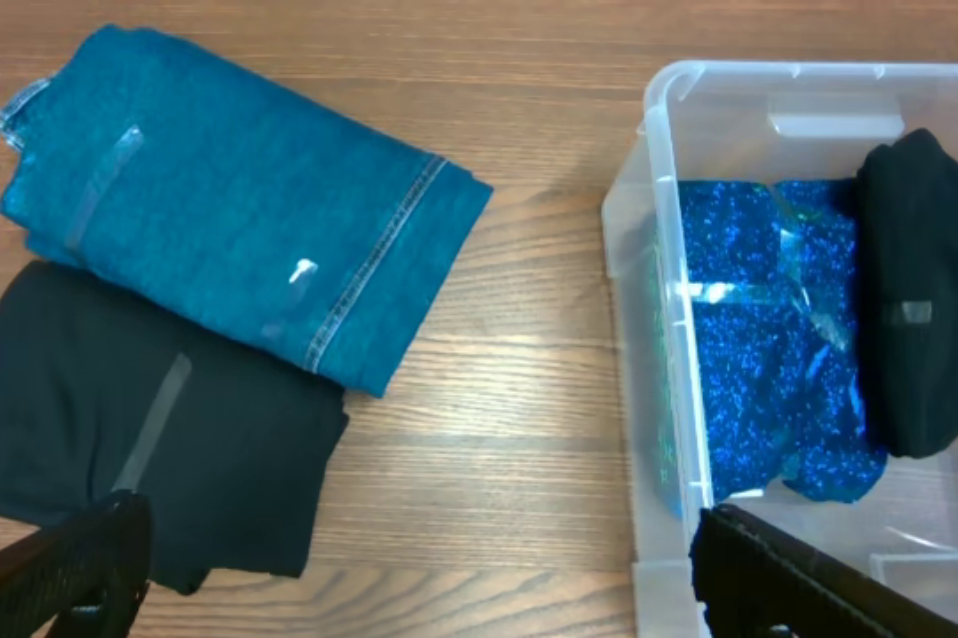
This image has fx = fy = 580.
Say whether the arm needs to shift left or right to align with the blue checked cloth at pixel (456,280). no blue checked cloth in view
Side of the blue cloth at pixel (753,319) with respect to the end effector: left or right? right
